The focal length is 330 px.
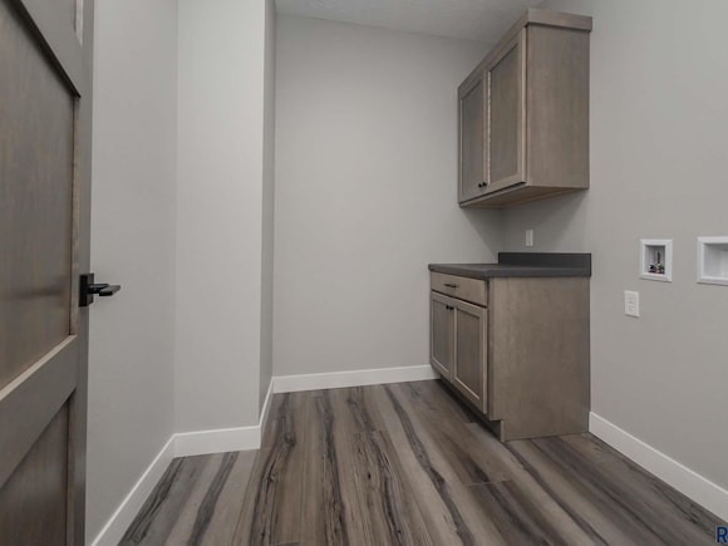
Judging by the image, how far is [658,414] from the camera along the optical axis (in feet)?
4.65

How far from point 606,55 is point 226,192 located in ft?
6.60

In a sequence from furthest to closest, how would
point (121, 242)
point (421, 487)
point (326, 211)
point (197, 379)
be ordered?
point (326, 211)
point (197, 379)
point (421, 487)
point (121, 242)

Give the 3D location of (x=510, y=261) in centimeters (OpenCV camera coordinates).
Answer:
(109, -8, 247)

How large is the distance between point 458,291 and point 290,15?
221 centimetres

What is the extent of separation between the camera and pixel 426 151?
254cm

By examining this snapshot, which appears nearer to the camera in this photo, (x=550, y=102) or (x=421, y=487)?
(x=421, y=487)

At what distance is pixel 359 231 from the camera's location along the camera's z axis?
246 centimetres

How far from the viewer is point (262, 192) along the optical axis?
5.53 ft

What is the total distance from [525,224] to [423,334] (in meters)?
1.08

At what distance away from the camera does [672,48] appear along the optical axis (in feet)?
4.44

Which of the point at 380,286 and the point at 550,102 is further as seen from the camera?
the point at 380,286

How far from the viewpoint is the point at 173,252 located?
1.59m

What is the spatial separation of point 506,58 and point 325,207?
1409mm

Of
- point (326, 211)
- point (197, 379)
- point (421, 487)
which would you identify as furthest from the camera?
point (326, 211)

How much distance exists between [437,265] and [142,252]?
176 cm

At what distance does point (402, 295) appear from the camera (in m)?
2.53

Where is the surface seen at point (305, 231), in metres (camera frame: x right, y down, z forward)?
(-0.41, -0.29, 2.39)

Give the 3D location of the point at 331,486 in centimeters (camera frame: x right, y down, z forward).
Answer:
(-13, 88, 138)

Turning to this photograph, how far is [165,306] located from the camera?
1491 mm

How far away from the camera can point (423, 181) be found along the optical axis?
2542 millimetres

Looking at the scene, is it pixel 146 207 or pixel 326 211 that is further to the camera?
pixel 326 211

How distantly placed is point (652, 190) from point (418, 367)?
5.76ft
